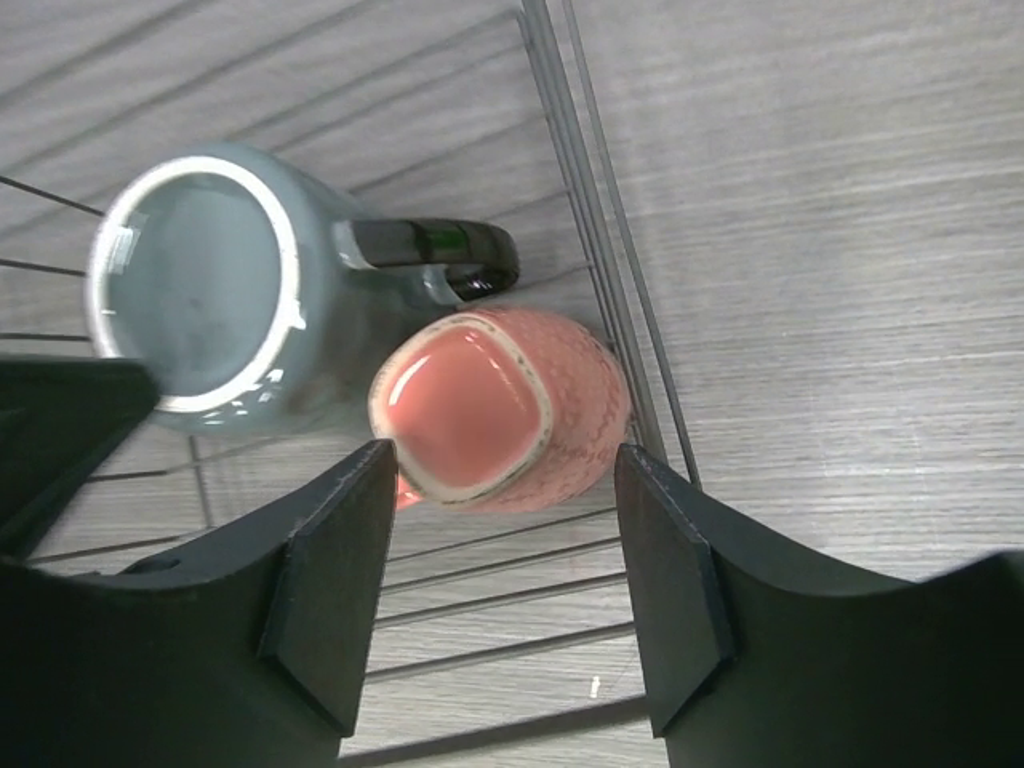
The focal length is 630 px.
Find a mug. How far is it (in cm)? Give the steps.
Location: (261, 292)
Edge pixels: (248, 434), (328, 189)
Apparent size = √((328 - 248)² + (434 - 189)²) = 258 px
Actual size ≈ 7.2 cm
Depth = focal length · actual size / apparent size = 630 · 7.2 / 258 = 17.6 cm
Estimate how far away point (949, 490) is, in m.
0.221
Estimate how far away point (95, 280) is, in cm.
17.8
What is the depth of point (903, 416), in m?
0.225
